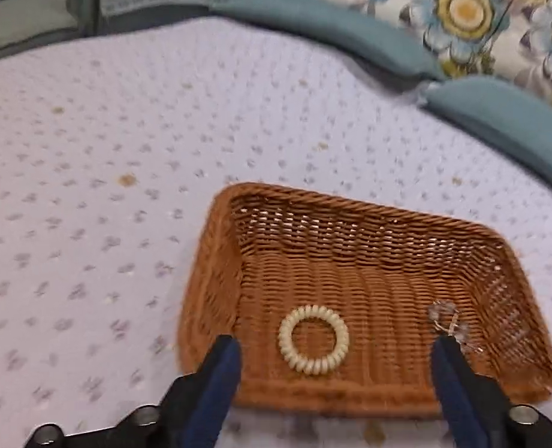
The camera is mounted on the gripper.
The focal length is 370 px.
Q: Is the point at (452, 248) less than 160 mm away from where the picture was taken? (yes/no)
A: No
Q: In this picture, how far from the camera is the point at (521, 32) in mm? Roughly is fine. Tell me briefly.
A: Maybe 697 mm.
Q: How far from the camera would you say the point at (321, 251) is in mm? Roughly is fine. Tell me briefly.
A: About 338 mm.
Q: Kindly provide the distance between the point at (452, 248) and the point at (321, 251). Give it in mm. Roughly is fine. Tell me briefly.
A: Just about 133 mm.
